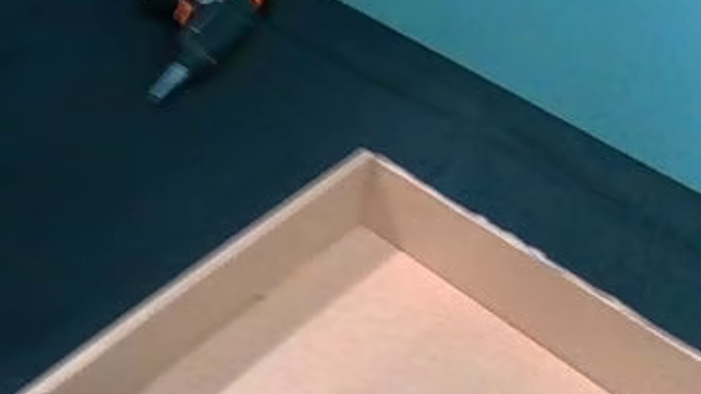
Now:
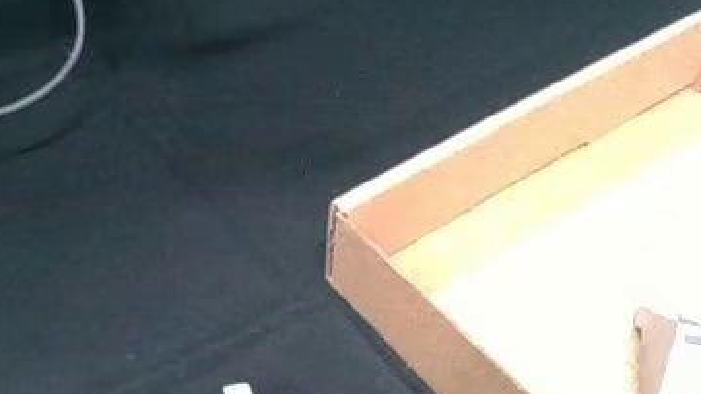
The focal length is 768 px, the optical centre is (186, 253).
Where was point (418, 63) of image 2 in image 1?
[110, 215]
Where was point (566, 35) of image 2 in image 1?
[253, 171]
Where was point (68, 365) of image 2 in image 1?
out of view
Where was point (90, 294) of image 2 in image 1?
out of view
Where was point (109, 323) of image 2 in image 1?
out of view
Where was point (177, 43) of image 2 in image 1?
out of view
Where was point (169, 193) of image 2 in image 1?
out of view
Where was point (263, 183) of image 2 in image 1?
out of view
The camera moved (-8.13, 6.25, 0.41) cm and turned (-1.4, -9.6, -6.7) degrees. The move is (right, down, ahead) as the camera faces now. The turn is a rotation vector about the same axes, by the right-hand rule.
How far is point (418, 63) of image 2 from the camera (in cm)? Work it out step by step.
Same point in image 1: (110, 215)
Lens distortion: small
Corrected for the turn = (110, 215) rotated by (1.4, 9.6, 6.7) degrees = (245, 195)
Parallax in x = 245 - 418 = -173 px
Pixels from centre = 245 - 186 = 59 px
Depth = (focal length * move right - pixels from centre * move ahead) / parallax = (768 * (-8.13) - 59 * 0.41) / (-173) = (-6243.84 - 24.19) / (-173) = -6268.03 / (-173) = 36.2 cm
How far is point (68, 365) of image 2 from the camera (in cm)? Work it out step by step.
Same point in image 1: out of view, so can't triangulate
Depth by eye ≈ 26.3 cm
